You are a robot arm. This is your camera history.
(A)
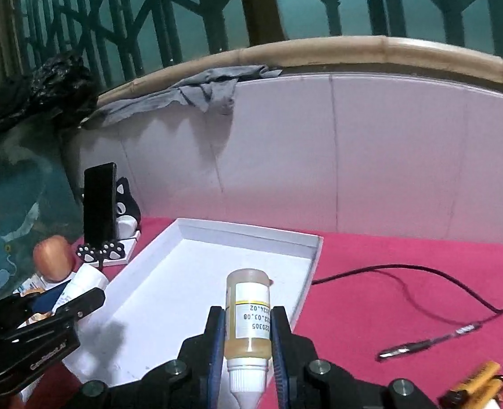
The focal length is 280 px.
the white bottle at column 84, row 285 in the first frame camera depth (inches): 8.3
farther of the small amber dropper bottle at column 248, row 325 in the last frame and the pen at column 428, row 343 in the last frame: pen
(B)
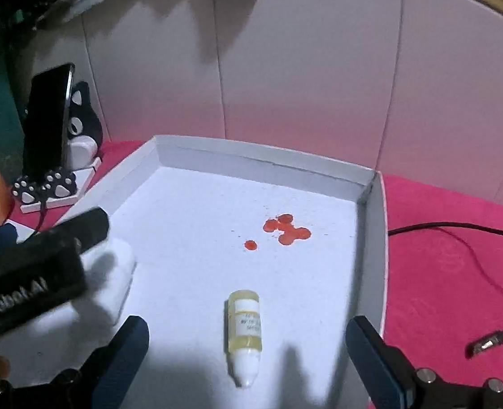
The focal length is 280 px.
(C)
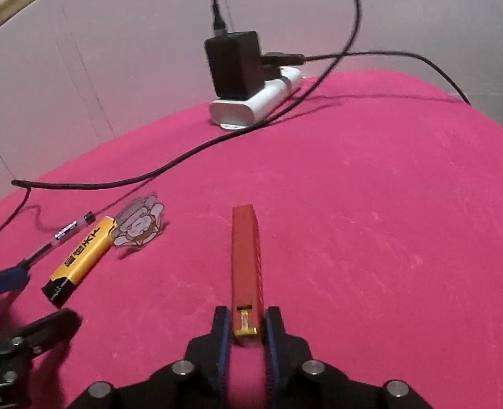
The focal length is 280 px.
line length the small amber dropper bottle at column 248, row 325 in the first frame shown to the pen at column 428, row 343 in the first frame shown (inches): 10.0
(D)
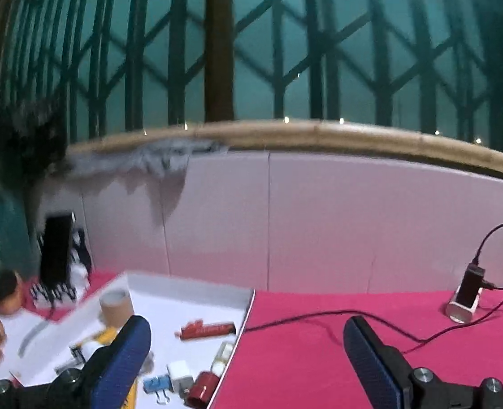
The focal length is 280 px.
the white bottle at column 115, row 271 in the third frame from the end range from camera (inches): 6.6
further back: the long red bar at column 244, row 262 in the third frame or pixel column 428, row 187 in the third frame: pixel column 428, row 187 in the third frame
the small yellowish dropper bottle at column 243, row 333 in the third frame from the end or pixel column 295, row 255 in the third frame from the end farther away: pixel column 295, row 255 in the third frame from the end
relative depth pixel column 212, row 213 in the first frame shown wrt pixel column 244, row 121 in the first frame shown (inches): 4.2
